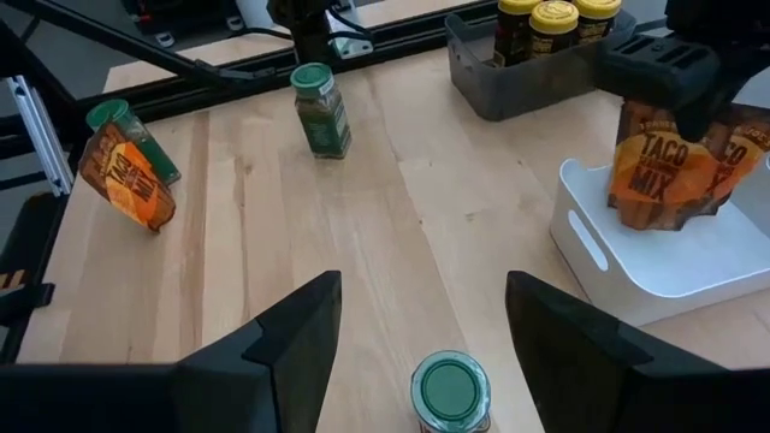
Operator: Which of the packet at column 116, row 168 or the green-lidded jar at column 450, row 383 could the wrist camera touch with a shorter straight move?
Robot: the green-lidded jar
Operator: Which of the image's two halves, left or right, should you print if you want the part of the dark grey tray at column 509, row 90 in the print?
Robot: right
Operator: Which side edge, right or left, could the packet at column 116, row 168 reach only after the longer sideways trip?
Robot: right
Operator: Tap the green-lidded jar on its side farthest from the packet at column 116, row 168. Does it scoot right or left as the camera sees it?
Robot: left
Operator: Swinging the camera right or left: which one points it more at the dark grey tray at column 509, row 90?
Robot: right
